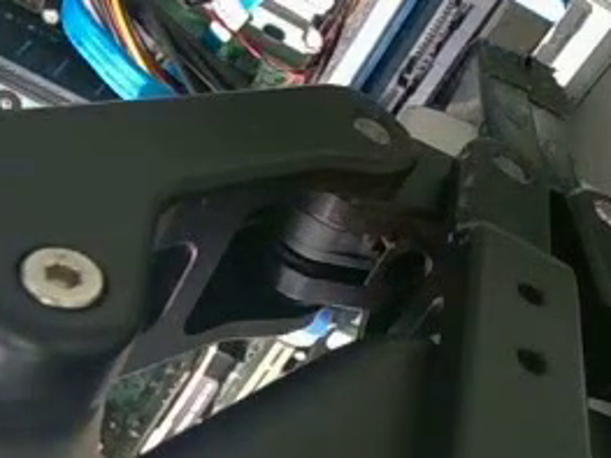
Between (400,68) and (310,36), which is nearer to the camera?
(400,68)

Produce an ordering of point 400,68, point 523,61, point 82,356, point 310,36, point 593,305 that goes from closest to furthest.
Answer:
point 82,356
point 593,305
point 523,61
point 400,68
point 310,36

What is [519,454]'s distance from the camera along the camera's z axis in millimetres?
74

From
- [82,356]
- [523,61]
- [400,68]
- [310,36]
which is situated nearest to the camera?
[82,356]

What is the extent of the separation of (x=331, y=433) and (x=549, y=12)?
12.2cm

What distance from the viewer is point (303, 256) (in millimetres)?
115

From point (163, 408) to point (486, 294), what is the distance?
0.33 metres

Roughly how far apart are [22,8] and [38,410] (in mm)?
322

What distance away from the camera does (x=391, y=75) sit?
0.21 m

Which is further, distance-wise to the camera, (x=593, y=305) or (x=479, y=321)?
(x=593, y=305)

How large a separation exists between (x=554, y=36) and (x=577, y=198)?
0.232ft

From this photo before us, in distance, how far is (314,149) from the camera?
10.8 centimetres

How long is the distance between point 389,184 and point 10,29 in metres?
0.28

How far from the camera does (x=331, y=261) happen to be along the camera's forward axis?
0.12 meters

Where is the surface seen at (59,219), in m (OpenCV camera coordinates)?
(-0.021, -0.001, 0.083)

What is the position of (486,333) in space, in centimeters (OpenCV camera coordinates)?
(1.7, 1.0, 8.5)

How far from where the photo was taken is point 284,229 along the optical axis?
0.376 ft

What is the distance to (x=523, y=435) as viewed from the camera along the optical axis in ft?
0.25

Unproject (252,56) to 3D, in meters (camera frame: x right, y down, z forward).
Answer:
(-0.019, -0.061, 0.329)

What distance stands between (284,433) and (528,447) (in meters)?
0.02

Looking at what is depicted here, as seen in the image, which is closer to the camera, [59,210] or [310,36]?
[59,210]

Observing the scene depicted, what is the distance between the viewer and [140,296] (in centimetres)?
8.0

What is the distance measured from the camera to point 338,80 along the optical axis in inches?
8.33
